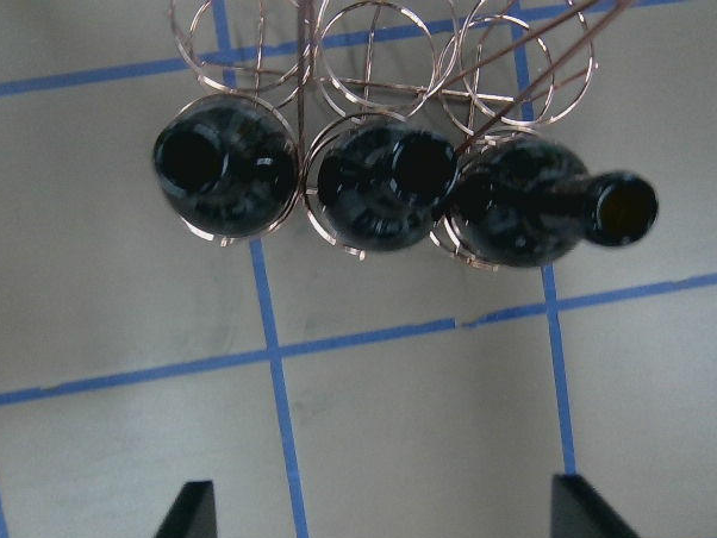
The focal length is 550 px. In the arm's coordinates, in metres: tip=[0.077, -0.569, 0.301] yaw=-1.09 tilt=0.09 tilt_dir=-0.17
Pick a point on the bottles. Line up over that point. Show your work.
Bottles: at (385, 192)
Going straight down, the gripper lands at: (335, 348)
Gap right in the image ≈ 0.013 m
Gap up in the image ≈ 0.096 m
Image right, in the arm's axes = (cos(yaw), sin(yaw)) = (cos(-1.09), sin(-1.09)) = (0.462, -0.887)
Image up, in the arm's axes = (-sin(yaw), cos(yaw)) = (0.887, 0.462)
Move = gap right · image right + gap up · image up = 0.013 · (0.462, -0.887) + 0.096 · (0.887, 0.462) = (0.091, 0.033) m
Goal = tip + move = (0.077, -0.569) + (0.091, 0.033) = (0.168, -0.536) m
Length of the move = √(0.091² + 0.033²) = 0.097 m
Lined up before moving (within 0.02 m)? 0.097 ≥ 0.02, so no
